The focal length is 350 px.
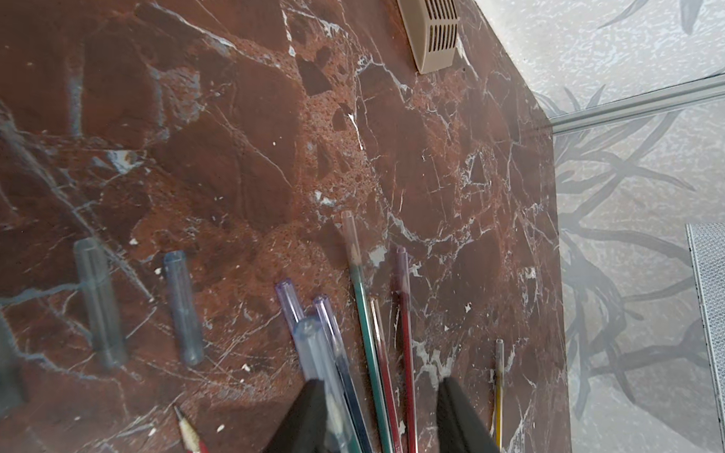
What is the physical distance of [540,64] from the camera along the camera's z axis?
640 mm

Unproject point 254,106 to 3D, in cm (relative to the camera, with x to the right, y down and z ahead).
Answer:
(-6.2, -6.5, 20.2)

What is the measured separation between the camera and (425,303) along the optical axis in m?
0.319

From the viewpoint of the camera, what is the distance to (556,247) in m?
0.682

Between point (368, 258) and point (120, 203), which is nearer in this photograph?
point (120, 203)

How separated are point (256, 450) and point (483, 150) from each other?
15.24 inches

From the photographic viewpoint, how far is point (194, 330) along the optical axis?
0.172 m

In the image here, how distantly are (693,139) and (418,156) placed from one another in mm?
669

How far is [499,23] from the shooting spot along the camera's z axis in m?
0.553

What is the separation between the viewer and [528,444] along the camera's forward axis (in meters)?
0.479

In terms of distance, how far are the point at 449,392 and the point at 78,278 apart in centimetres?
14.0

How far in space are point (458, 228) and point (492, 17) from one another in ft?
1.229

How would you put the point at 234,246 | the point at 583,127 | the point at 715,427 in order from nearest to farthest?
the point at 234,246 < the point at 715,427 < the point at 583,127

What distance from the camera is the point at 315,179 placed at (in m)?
0.233

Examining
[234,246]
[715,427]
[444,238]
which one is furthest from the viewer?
[715,427]

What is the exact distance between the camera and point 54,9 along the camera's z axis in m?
0.139

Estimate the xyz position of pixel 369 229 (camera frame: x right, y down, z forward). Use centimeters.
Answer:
(0.6, 0.1, 27.0)

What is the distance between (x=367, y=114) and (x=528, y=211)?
0.401 m

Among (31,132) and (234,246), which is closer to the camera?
(31,132)

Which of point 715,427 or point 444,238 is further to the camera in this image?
point 715,427

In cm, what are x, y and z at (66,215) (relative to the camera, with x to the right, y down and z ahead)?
(-11.2, -0.4, 14.0)

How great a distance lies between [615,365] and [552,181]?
345mm

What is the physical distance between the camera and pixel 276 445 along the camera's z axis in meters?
0.075
